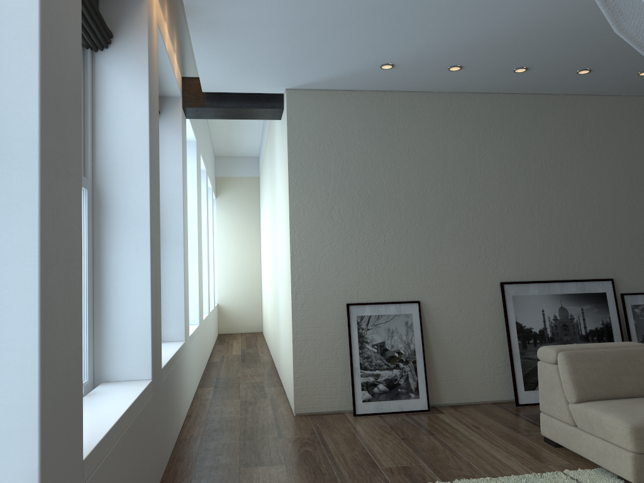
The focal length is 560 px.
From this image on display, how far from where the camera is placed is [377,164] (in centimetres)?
528

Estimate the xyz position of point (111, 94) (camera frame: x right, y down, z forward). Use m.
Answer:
(-1.26, -0.88, 3.33)

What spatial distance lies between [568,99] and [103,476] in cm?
534

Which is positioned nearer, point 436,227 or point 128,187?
point 128,187

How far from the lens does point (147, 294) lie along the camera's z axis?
3292 mm

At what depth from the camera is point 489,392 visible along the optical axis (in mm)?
5301

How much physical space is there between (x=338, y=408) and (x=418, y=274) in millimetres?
1442

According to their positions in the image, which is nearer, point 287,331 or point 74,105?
point 74,105

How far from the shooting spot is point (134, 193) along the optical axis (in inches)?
131

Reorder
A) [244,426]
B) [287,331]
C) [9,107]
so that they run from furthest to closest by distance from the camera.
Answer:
[287,331]
[244,426]
[9,107]

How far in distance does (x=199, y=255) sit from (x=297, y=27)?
12.9 ft

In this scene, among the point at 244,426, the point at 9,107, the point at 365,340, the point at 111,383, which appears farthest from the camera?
the point at 365,340

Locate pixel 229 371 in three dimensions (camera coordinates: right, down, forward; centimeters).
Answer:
(-124, 174, 745)

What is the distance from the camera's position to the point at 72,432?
5.65ft

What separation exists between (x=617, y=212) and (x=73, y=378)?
5.42m

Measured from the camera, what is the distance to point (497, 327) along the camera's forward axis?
535 centimetres

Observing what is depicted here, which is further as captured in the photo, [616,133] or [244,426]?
[616,133]

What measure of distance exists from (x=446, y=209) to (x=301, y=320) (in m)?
1.74

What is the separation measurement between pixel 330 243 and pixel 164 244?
61.3 inches

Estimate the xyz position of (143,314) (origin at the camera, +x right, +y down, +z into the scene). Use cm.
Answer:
(-105, 43, 328)

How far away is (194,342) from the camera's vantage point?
6.18 meters

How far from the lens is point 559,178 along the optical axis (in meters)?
5.54

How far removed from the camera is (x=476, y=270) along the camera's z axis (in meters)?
5.35
